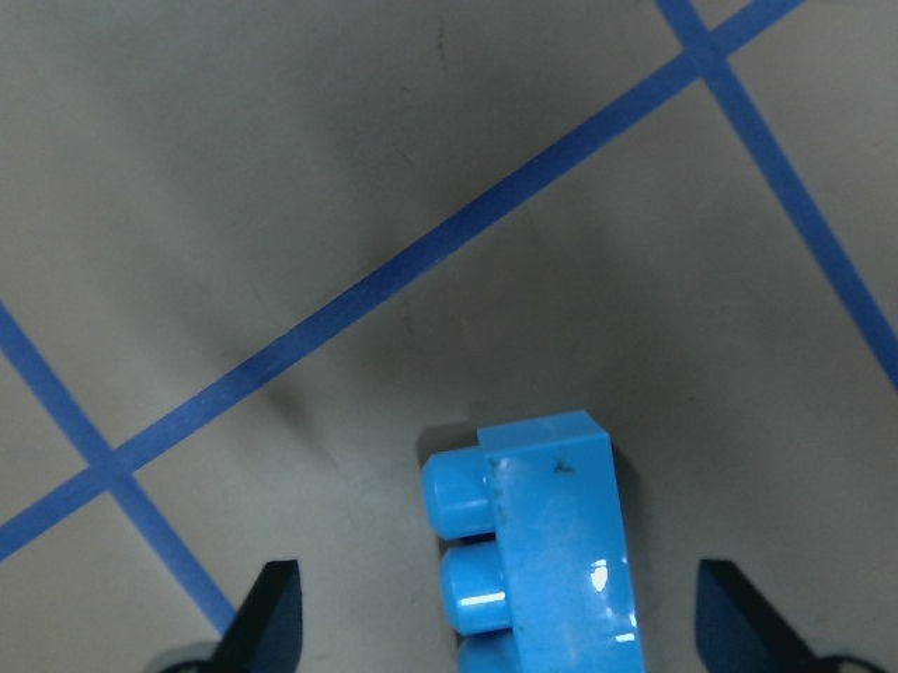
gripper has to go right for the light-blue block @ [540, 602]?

Yes

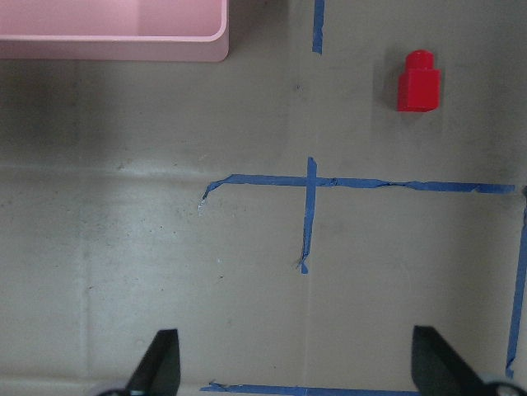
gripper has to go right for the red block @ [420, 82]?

Yes

